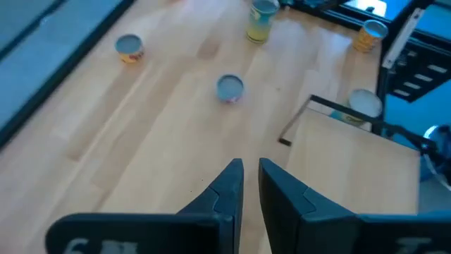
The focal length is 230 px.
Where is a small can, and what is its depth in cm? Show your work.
Position in the image: (129, 43)
Edge pixels: (124, 35), (135, 61)
Size in pixels = √((135 − 124)² + (61 − 35)²) = 28 px
Real size ≈ 7.0 cm
Distance = focal length × real size / size in pixels = 230 × 7.0 / 28 = 57.5 cm
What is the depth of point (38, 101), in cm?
49.2
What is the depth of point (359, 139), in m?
0.367
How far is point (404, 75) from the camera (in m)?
0.736
